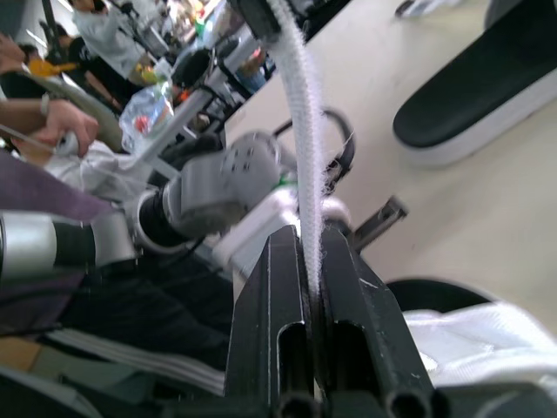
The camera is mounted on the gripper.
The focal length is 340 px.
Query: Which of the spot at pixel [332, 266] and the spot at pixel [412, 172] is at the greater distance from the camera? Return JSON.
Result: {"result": "spot at pixel [412, 172]"}
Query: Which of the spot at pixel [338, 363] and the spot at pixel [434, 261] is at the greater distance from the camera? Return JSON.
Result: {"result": "spot at pixel [434, 261]"}
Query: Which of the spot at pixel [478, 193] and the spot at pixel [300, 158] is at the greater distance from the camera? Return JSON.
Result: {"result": "spot at pixel [478, 193]"}
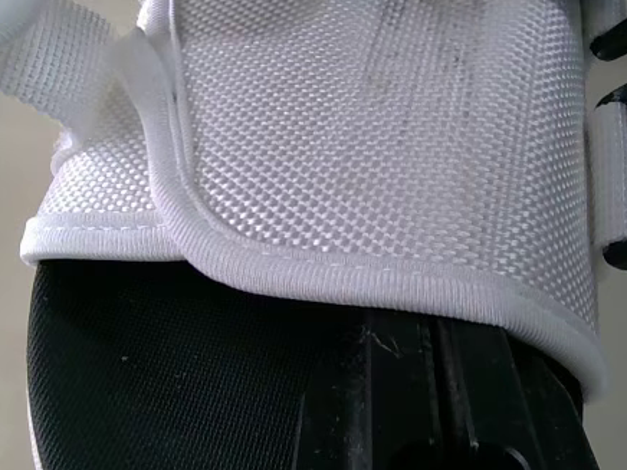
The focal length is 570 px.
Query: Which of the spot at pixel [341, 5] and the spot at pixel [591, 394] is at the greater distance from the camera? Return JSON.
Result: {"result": "spot at pixel [341, 5]"}
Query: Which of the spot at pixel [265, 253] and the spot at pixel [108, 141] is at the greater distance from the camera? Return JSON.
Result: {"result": "spot at pixel [108, 141]"}
